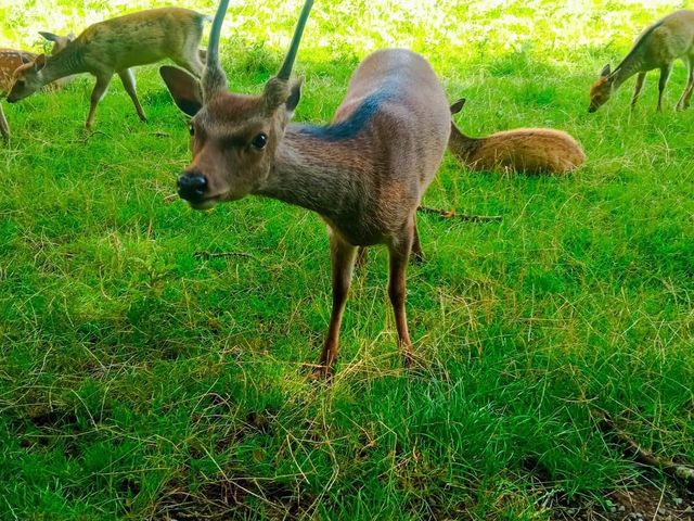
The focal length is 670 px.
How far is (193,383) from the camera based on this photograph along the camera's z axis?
287cm

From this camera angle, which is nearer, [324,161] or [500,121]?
[324,161]

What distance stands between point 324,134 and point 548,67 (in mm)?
6244

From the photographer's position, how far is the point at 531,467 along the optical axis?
255cm

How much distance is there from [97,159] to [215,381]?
3.10 m

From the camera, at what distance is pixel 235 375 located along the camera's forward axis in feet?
9.48

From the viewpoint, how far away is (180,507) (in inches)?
91.2

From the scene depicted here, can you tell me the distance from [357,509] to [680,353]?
168 cm

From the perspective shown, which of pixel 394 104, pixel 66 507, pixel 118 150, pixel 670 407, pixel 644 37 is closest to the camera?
pixel 66 507

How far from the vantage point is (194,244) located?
4188mm

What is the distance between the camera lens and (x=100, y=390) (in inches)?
109

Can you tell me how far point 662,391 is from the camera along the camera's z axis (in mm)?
2793

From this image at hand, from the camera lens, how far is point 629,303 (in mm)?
3398

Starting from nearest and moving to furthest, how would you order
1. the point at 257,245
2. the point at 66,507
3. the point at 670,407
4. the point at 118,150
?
1. the point at 66,507
2. the point at 670,407
3. the point at 257,245
4. the point at 118,150

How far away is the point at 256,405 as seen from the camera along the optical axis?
273cm

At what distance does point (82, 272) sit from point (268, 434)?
1734mm

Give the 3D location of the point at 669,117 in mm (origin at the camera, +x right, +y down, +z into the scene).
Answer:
(3019, -1334, 6277)

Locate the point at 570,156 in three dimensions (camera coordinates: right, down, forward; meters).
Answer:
(1.70, -0.79, 5.09)

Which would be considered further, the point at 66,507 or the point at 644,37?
the point at 644,37

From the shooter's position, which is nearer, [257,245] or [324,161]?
[324,161]

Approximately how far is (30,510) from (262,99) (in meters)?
1.58

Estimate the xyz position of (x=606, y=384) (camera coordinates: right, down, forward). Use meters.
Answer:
(1.08, 0.51, 2.78)

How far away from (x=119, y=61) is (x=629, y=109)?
5.08 metres
